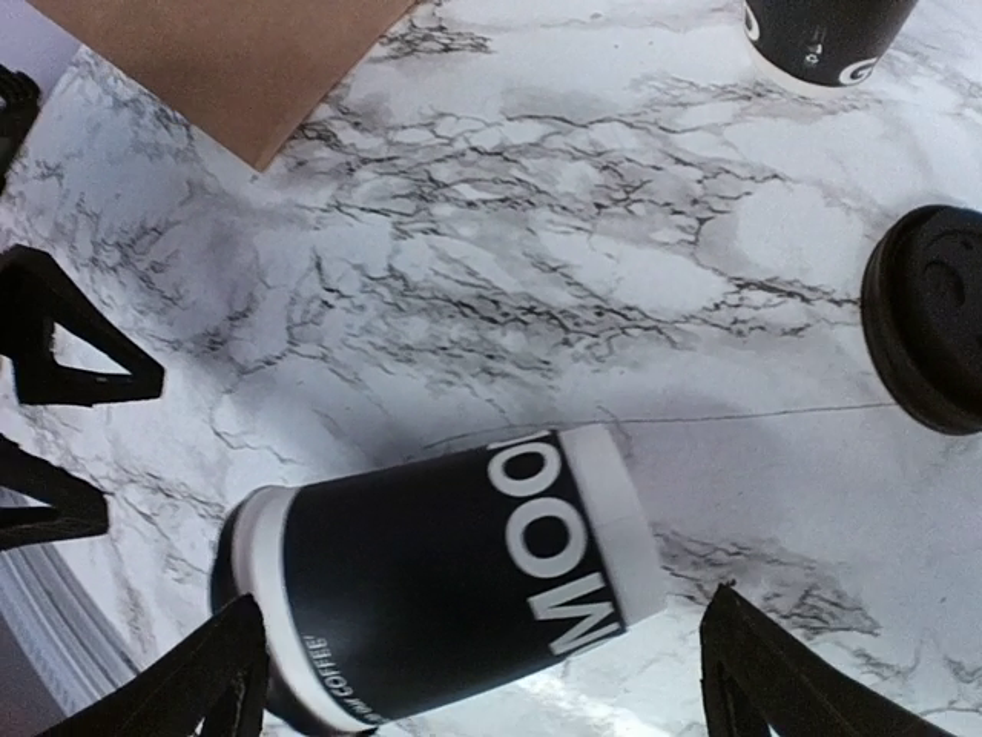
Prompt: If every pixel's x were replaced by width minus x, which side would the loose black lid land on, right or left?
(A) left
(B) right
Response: (A)

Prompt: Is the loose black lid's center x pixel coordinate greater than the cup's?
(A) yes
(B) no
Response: (A)

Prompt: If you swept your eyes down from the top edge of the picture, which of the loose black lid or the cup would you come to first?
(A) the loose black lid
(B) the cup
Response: (A)

